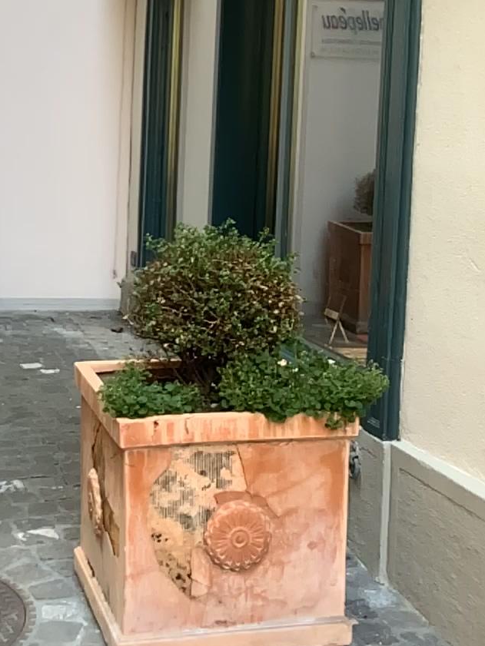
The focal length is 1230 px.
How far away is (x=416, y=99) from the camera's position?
3132 millimetres

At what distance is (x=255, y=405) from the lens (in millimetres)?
2785

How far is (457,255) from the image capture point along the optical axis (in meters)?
3.03

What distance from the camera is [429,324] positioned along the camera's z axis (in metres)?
3.13

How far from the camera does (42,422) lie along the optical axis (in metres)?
4.56

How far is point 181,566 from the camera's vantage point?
9.13 ft

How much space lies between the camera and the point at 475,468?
9.74 feet

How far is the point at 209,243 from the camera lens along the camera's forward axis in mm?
2876

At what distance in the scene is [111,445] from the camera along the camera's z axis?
116 inches
